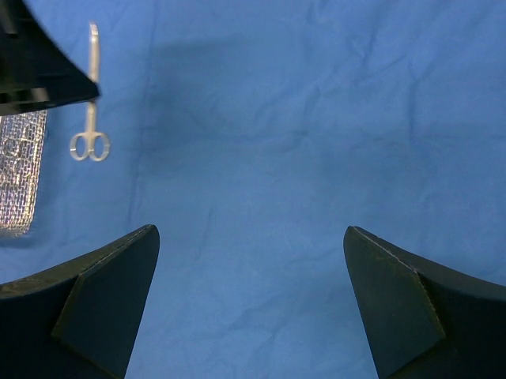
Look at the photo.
[INFO] left or right from the jaws to the blue cloth near (271,125): Right.
[INFO] lens-to-blue cloth near (271,125) distance: 13 in.
